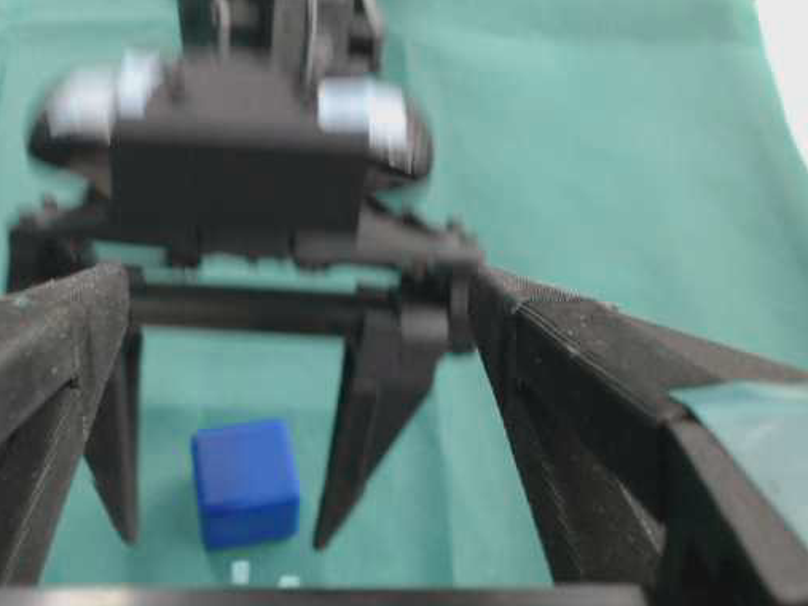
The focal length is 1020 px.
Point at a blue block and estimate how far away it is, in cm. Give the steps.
Pixel: (247, 480)
Edge pixels: (238, 423), (254, 546)
Size in the image = √((254 − 238)² + (546 − 423)²) = 124 px
Real size ≈ 5.2 cm
Distance = focal length × real size ÷ size in the image = 1020 × 5.2 ÷ 124 = 42.8 cm
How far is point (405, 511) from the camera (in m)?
0.430
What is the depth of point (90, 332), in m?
0.144
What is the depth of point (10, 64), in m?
0.586
